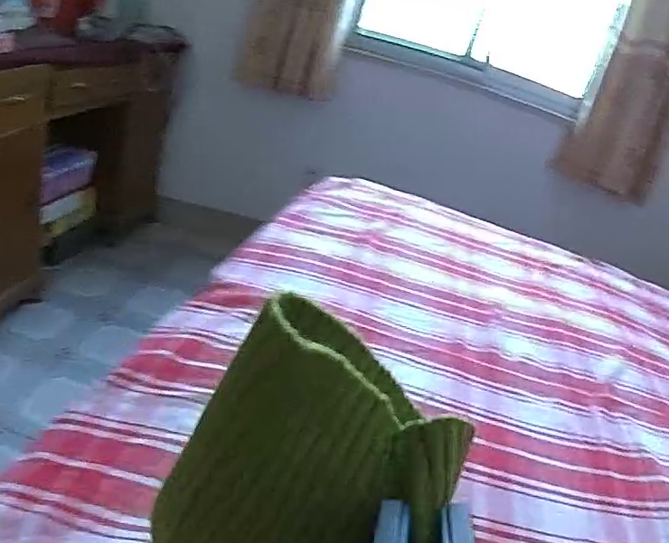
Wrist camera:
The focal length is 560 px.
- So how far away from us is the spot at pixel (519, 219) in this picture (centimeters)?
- About 206.2 cm
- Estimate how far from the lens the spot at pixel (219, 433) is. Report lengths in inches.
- About 4.6 in
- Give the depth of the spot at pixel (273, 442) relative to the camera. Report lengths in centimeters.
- About 11.2 cm
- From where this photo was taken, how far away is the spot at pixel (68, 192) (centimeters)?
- About 170.0 cm
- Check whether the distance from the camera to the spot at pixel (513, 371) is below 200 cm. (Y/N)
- Y
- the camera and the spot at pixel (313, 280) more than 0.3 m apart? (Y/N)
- Y
